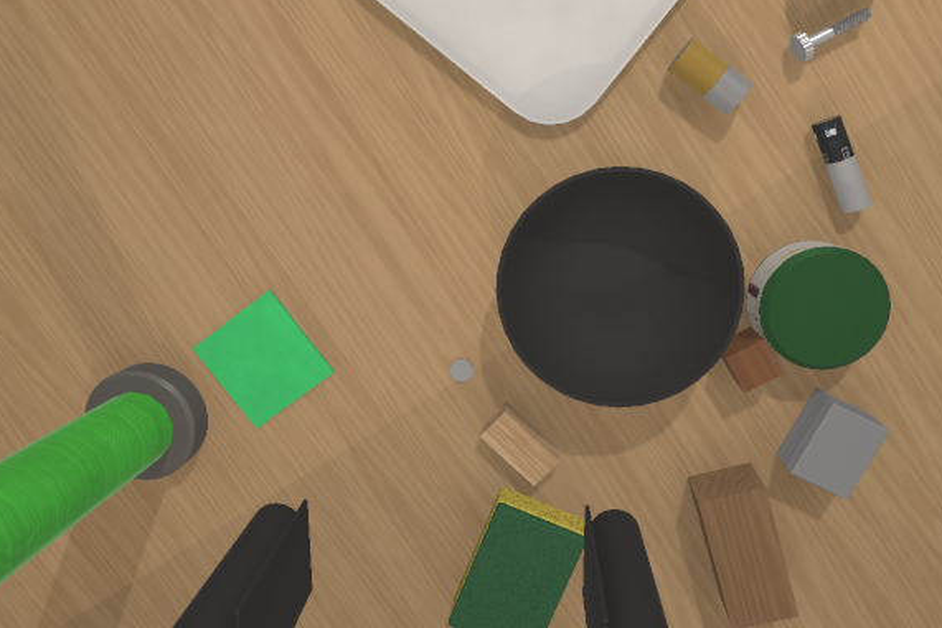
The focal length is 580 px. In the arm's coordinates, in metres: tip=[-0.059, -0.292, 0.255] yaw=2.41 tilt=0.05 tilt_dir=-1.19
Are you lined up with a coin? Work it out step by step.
Coin: pixel (461, 370)
Spot straight below the gripper: (517, 291)
Offset right in the picture ≈ -0.044 m
Offset up in the picture ≈ -0.069 m
Picture right, in the arm's axes = (cos(yaw), sin(yaw)) = (cos(2.41), sin(2.41)) = (-0.744, 0.668)
Picture up, in the arm's axes = (-sin(yaw), cos(yaw)) = (-0.668, -0.744)
Move = offset right × picture right + offset up × picture up = -0.044 × (-0.744, 0.668) + (-0.069) × (-0.668, -0.744) = (0.079, 0.022) m
Goal = tip + move = (-0.059, -0.292) + (0.079, 0.022) = (0.020, -0.270) m
Distance to move = √(0.079² + 0.022²) = 0.082 m
Lined up (within 0.02 m)? 0.082 ≥ 0.02, so no
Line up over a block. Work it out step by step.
Block: pixel (520, 444)
Spot straight below the gripper: (517, 291)
Offset right in the picture ≈ 0.003 m
Offset up in the picture ≈ -0.118 m
Picture right, in the arm's axes = (cos(yaw), sin(yaw)) = (cos(2.41), sin(2.41)) = (-0.744, 0.668)
Picture up, in the arm's axes = (-sin(yaw), cos(yaw)) = (-0.668, -0.744)
Move = offset right × picture right + offset up × picture up = 0.003 × (-0.744, 0.668) + (-0.118) × (-0.668, -0.744) = (0.077, 0.090) m
Goal = tip + move = (-0.059, -0.292) + (0.077, 0.090) = (0.018, -0.202) m
Distance to move = √(0.077² + 0.090²) = 0.118 m
Lined up before moving (within 0.02 m)? 0.118 ≥ 0.02, so no
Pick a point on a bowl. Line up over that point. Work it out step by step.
Bowl: pixel (621, 287)
Spot straight below the gripper: (517, 291)
Offset right in the picture ≈ 0.074 m
Offset up in the picture ≈ -0.002 m
Picture right, in the arm's axes = (cos(yaw), sin(yaw)) = (cos(2.41), sin(2.41)) = (-0.744, 0.668)
Picture up, in the arm's axes = (-sin(yaw), cos(yaw)) = (-0.668, -0.744)
Move = offset right × picture right + offset up × picture up = 0.074 × (-0.744, 0.668) + (-0.002) × (-0.668, -0.744) = (-0.054, 0.051) m
Goal = tip + move = (-0.059, -0.292) + (-0.054, 0.051) = (-0.113, -0.241) m
Distance to move = √((-0.054)² + 0.051²) = 0.074 m
Lined up before moving (within 0.02 m)? 0.074 ≥ 0.02, so no
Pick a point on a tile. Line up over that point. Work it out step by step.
Tile: pixel (263, 360)
Spot straight below the gripper: (517, 291)
Offset right in the picture ≈ -0.200 m
Offset up in the picture ≈ -0.066 m
Picture right, in the arm's axes = (cos(yaw), sin(yaw)) = (cos(2.41), sin(2.41)) = (-0.744, 0.668)
Picture up, in the arm's axes = (-sin(yaw), cos(yaw)) = (-0.668, -0.744)
Move = offset right × picture right + offset up × picture up = -0.200 × (-0.744, 0.668) + (-0.066) × (-0.668, -0.744) = (0.193, -0.084) m
Goal = tip + move = (-0.059, -0.292) + (0.193, -0.084) = (0.134, -0.376) m
Distance to move = √(0.193² + (-0.084)²) = 0.210 m
Lined up before moving (within 0.02 m)? 0.210 ≥ 0.02, so no
